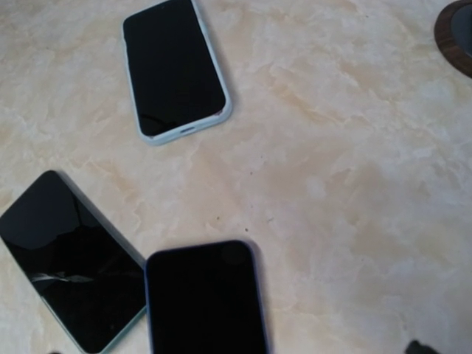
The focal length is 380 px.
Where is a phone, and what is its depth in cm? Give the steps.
Location: (179, 91)
Opposite edges: (130, 84), (214, 54)
Apparent span = √((214 - 130)² + (84 - 54)²) = 89 px
Real span ≈ 7.4 cm
Depth = focal length · real span / apparent span = 380 · 7.4 / 89 = 31.6 cm
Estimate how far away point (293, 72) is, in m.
0.29
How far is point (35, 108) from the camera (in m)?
0.33
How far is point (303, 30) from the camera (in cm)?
30.6
